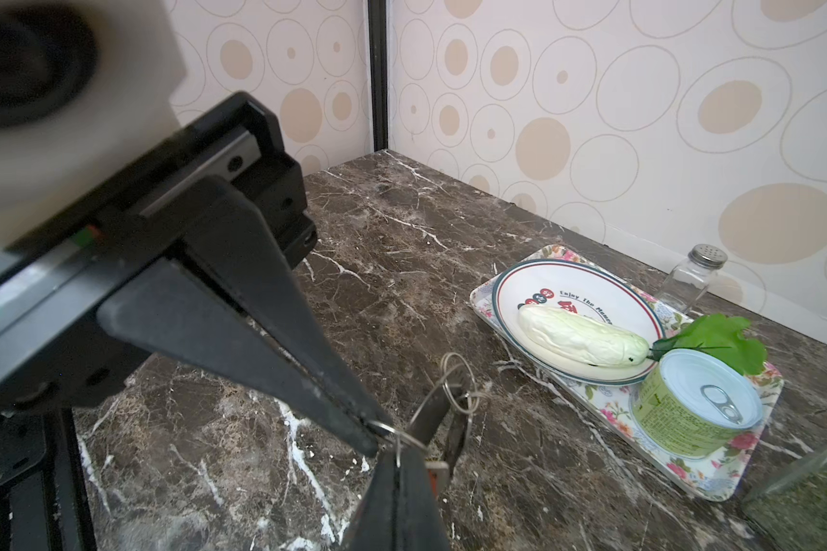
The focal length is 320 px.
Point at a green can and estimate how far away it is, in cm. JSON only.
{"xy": [696, 403], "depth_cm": 27.7}
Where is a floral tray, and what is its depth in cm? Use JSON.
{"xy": [706, 477], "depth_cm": 29.2}
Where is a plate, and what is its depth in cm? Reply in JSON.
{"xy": [574, 287], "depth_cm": 45.4}
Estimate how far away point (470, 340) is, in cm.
40.4
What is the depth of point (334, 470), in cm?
29.5
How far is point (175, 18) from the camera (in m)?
0.511
